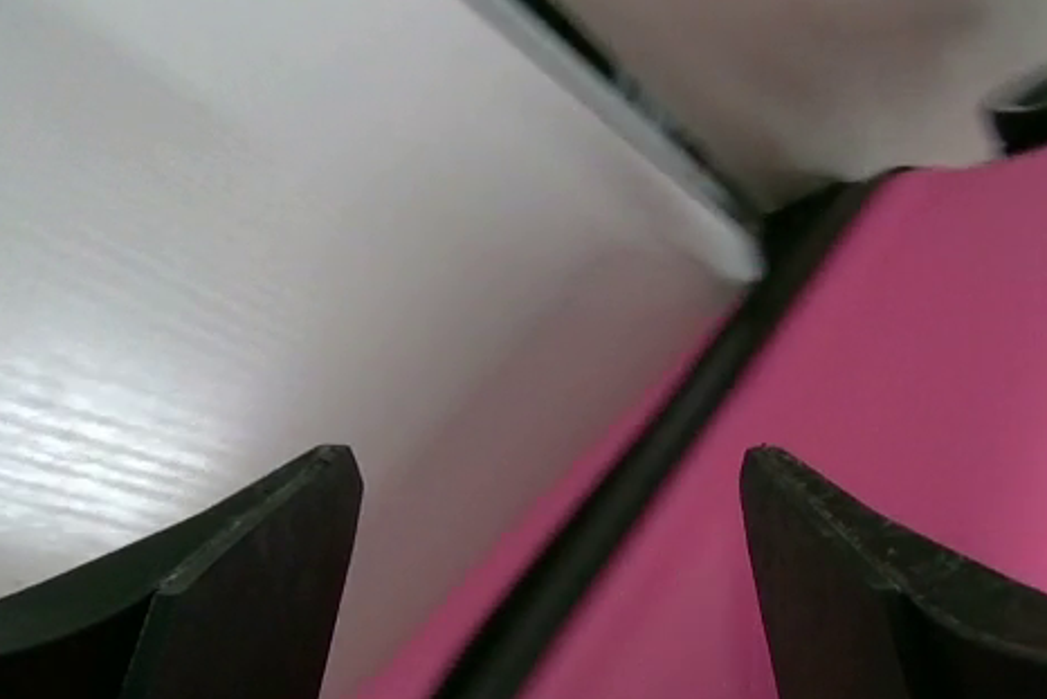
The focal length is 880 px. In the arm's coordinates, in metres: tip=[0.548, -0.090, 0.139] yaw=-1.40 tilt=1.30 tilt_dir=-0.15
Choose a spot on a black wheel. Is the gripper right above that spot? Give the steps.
Black wheel: pixel (1034, 111)
Going straight down, the gripper lands at: (197, 513)
Error right in the picture ≈ 0.199 m
Error up in the picture ≈ 0.141 m
Picture right, in the arm's axes = (cos(yaw), sin(yaw)) = (cos(-1.40), sin(-1.40)) = (0.170, -0.985)
Picture up, in the arm's axes = (-sin(yaw), cos(yaw)) = (0.985, 0.170)
Move = error right × picture right + error up × picture up = 0.199 × (0.170, -0.985) + 0.141 × (0.985, 0.170) = (0.173, -0.172) m
Goal = tip + move = (0.548, -0.090) + (0.173, -0.172) = (0.721, -0.262) m
Distance to move = √(0.173² + (-0.172)²) = 0.244 m
Lined up (within 0.02 m)? 0.244 ≥ 0.02, so no
